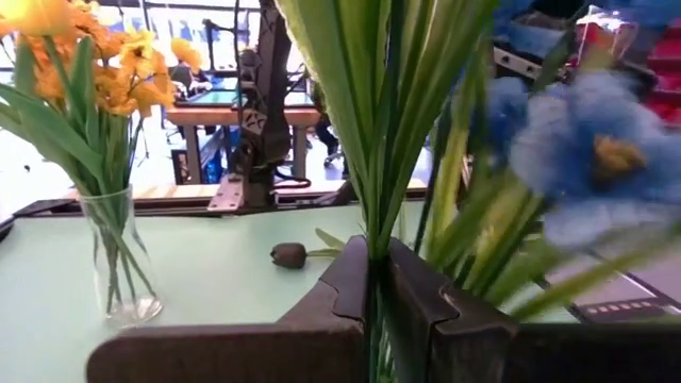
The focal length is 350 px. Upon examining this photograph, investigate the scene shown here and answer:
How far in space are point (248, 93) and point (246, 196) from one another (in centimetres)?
17.8

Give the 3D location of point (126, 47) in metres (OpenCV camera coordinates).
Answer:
(-0.161, -0.109, 0.252)

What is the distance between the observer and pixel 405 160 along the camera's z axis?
0.090 metres

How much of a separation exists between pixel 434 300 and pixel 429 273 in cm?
1.2

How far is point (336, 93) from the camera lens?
3.27 inches

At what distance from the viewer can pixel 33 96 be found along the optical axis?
0.775 ft

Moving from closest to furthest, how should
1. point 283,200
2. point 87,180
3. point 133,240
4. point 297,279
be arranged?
point 87,180, point 133,240, point 297,279, point 283,200

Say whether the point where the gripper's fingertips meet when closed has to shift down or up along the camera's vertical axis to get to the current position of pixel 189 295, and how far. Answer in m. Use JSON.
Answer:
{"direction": "down", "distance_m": 0.098}

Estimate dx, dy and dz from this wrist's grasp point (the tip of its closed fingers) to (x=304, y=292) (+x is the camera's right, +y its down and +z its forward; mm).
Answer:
(-57, 97, 300)

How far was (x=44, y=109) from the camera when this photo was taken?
23.2cm

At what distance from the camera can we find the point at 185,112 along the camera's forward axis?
5.554 feet

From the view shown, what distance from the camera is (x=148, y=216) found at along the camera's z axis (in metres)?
0.568

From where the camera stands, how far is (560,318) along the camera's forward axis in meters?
0.376

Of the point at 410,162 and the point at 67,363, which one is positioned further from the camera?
the point at 67,363

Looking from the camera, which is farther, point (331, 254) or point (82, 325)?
point (331, 254)

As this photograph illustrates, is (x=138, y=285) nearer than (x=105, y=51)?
No

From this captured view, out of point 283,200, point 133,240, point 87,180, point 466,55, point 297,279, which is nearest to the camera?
point 466,55

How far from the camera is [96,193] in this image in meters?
0.301

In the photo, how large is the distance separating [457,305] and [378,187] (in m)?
0.038

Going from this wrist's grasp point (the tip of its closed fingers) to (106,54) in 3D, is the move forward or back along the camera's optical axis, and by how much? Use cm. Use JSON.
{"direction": "forward", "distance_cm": 13.9}

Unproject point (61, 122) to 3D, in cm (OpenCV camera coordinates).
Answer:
(-20.1, -5.1, 24.1)

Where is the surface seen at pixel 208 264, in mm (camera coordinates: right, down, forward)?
(-180, 92, 455)

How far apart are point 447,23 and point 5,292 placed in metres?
0.534

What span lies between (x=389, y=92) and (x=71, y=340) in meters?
0.403

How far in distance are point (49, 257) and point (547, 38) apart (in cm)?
60.7

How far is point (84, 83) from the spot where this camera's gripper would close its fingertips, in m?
0.251

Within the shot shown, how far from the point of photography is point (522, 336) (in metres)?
0.035
